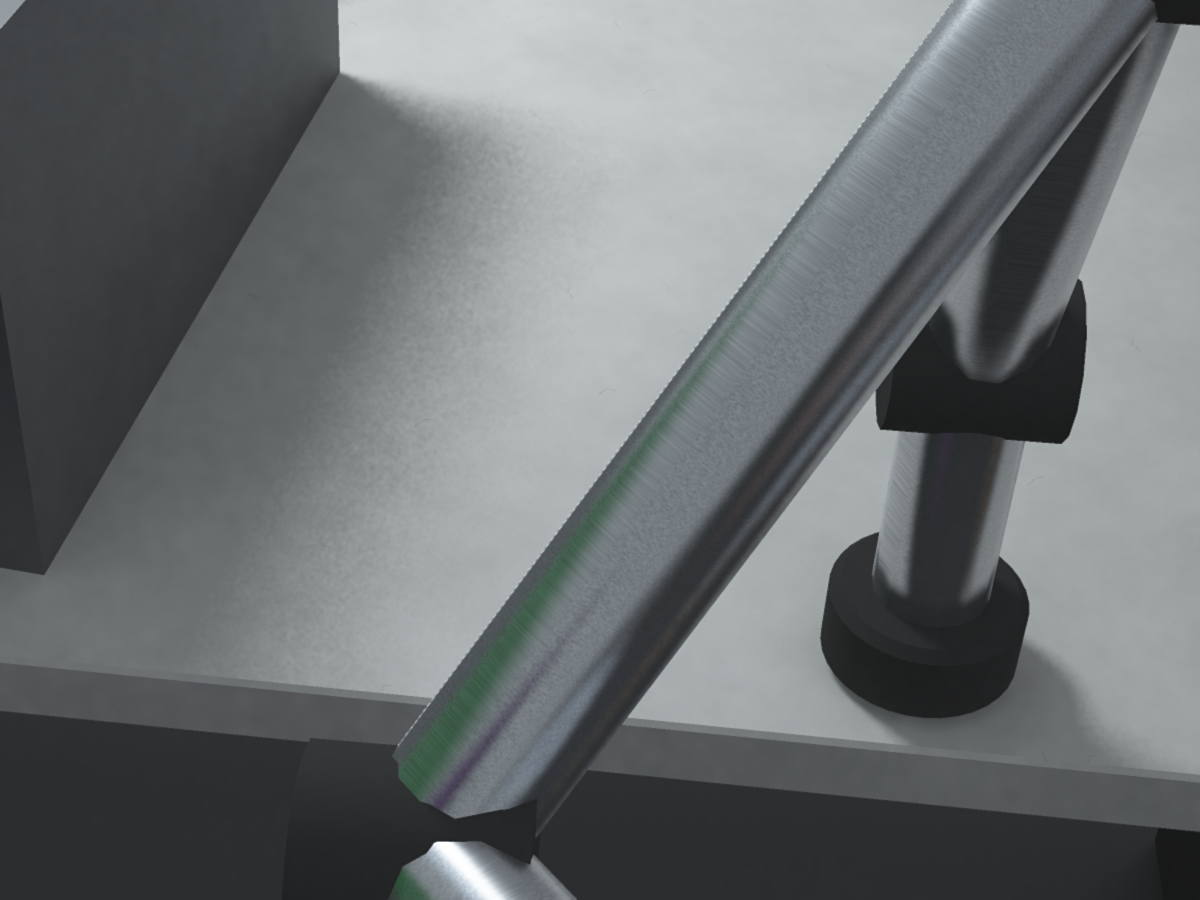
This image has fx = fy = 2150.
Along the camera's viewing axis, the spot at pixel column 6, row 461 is 79 centimeters out.
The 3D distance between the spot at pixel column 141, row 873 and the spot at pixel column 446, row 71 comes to 81 centimeters.
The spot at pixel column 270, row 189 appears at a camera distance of 104 centimeters.
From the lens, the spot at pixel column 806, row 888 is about 170 centimeters away.
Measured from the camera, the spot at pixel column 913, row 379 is 70 centimeters away.
